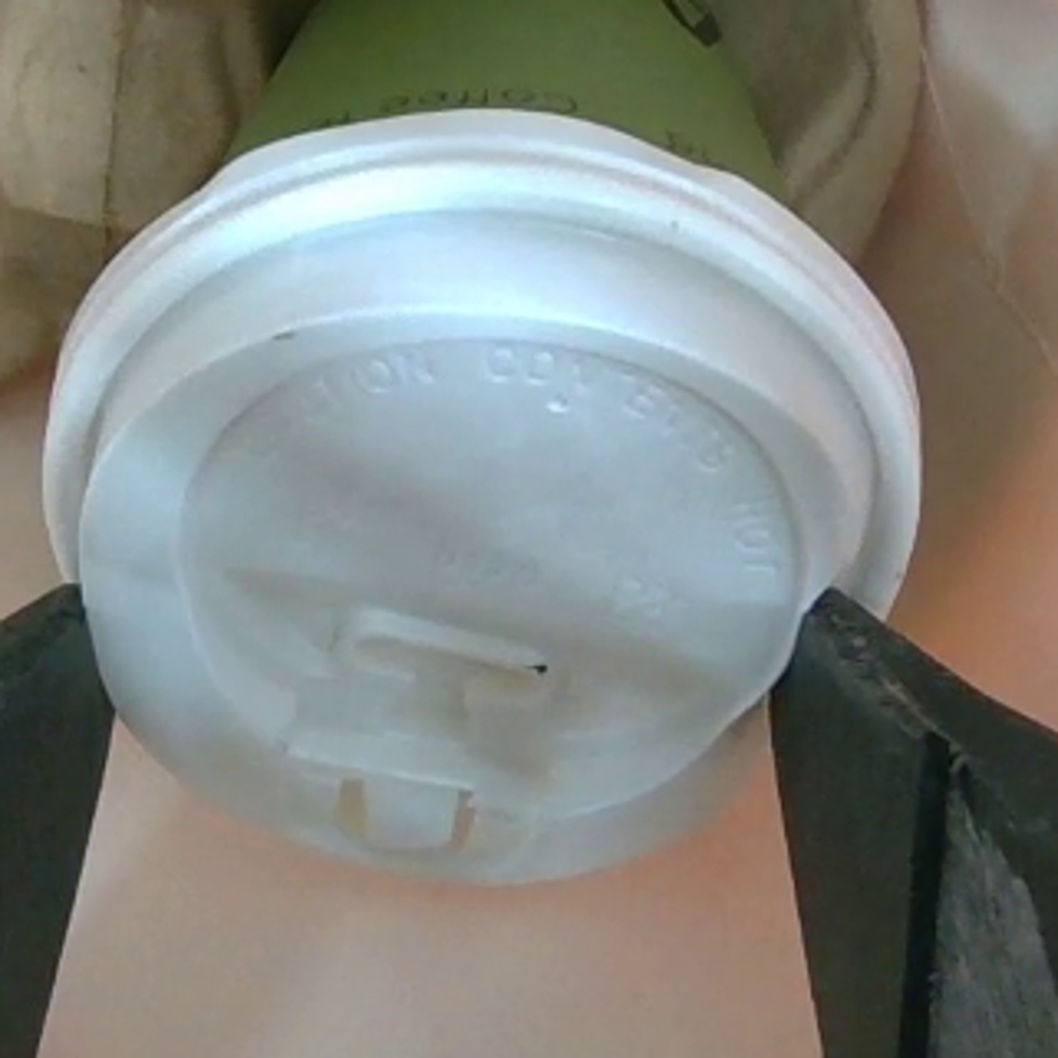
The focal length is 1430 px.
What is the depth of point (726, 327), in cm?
11.6
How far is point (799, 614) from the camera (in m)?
0.131
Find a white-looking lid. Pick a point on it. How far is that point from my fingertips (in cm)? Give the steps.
Where the fingertips would meet: at (434, 616), depth ~ 14.9 cm
White-looking lid: at (482, 449), depth ~ 12.0 cm
Forward = object depth - fingertip depth = 12.0 - 14.9 = -2.9 cm
Right of the fingertips ~ 0.6 cm
Down from the fingertips ~ -1.7 cm
Straight-line distance = sqrt(forward**2 + right**2 + down**2) = sqrt((-2.9)**2 + 0.6**2 + (-1.7)**2) = 3.4 cm
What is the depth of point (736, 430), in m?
0.118
